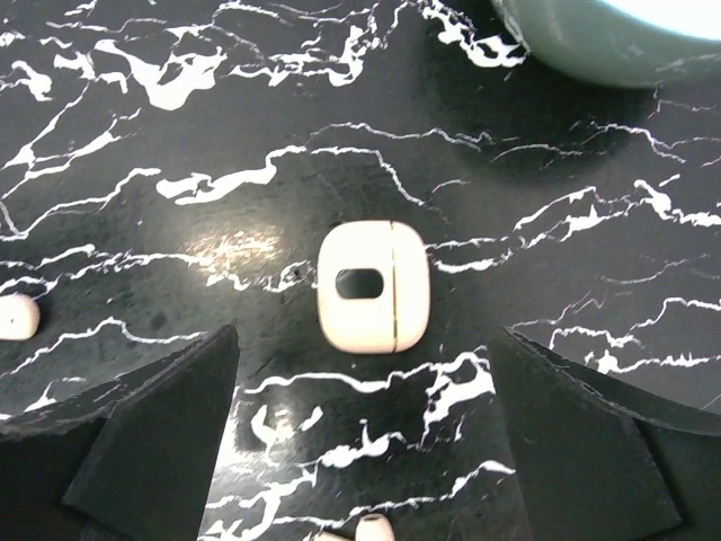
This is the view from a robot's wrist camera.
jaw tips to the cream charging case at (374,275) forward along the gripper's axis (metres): 0.030
